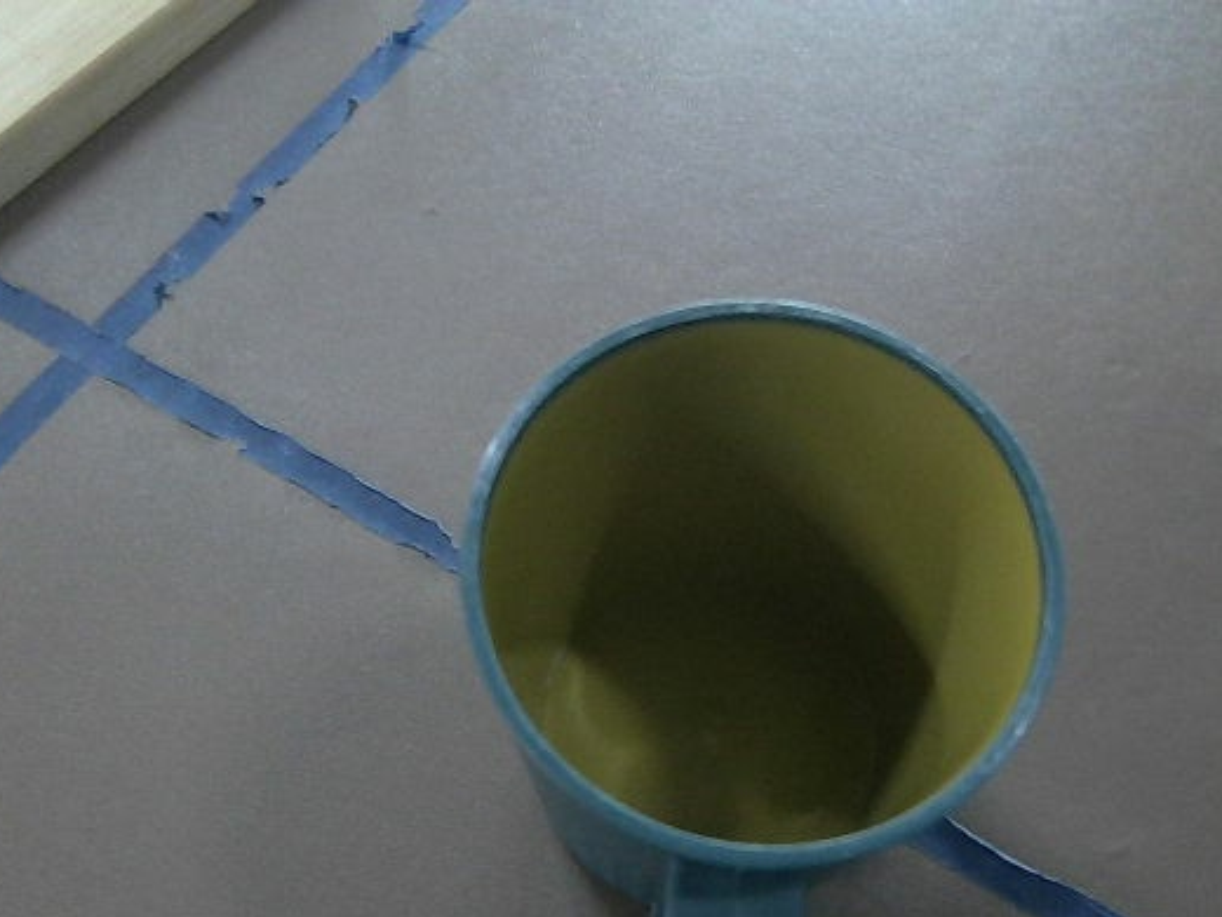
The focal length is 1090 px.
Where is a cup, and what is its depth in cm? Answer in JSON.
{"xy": [760, 565], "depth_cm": 23.1}
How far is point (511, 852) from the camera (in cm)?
22.2
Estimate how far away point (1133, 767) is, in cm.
24.2
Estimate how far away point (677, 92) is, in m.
0.314
